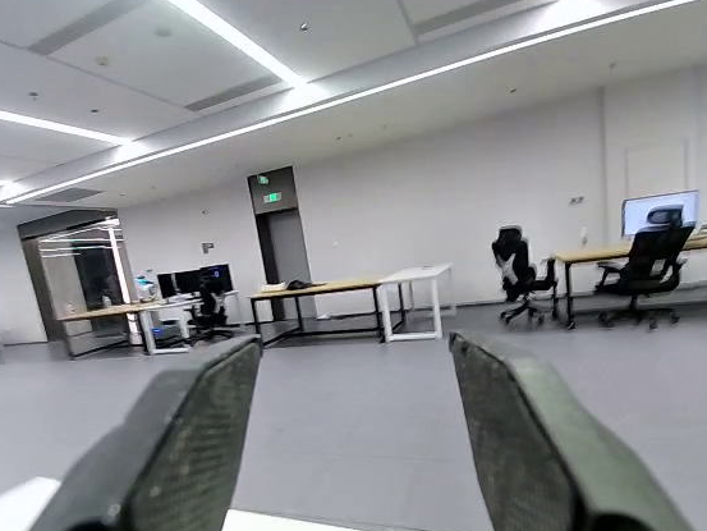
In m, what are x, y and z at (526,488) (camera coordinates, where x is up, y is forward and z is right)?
(-0.036, 0.059, 0.028)

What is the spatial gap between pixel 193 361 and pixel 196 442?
0.053ft

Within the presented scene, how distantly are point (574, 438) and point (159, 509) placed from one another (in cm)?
6.3

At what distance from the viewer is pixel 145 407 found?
0.210 ft

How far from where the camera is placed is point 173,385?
6.8 centimetres

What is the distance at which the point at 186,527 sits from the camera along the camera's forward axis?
61 millimetres

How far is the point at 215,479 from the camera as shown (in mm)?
71

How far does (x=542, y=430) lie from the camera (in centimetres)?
5.7

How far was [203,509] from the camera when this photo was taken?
67mm

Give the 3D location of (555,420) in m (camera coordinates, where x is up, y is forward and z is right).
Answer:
(-0.024, 0.058, 0.032)

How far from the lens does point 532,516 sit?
5.8 centimetres

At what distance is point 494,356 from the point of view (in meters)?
0.072

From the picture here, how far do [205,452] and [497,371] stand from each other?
5.5cm

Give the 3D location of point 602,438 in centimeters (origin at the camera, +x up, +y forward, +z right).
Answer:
(-2.7, 5.7, 3.9)

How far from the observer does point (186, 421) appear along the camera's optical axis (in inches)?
2.47
